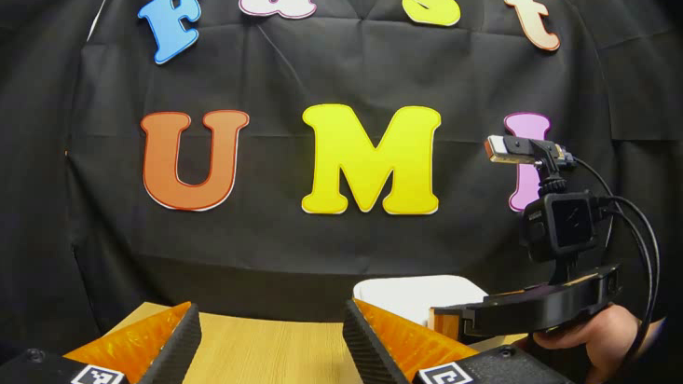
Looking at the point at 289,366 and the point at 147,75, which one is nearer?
the point at 289,366

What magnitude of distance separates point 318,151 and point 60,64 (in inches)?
31.18

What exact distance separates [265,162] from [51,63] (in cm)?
70.4

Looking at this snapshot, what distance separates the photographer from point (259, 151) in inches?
26.13

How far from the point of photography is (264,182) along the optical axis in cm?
66.5

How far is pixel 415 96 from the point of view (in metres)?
0.695

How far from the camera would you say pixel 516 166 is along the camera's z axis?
0.709 metres

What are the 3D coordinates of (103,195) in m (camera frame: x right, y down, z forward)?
(-0.614, 0.016, 0.598)

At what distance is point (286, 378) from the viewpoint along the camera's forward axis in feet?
1.479

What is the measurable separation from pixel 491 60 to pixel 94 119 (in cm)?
113.6

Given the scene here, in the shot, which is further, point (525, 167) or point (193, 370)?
point (525, 167)

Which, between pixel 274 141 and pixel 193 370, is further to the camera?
pixel 274 141

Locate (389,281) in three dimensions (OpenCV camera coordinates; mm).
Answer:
(77, 153, 438)

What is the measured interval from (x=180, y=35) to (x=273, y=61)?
0.991 feet

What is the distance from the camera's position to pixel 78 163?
1.873 ft

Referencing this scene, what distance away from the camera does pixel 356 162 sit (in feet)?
2.248

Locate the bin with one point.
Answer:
(405, 297)

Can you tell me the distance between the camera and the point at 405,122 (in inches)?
27.22
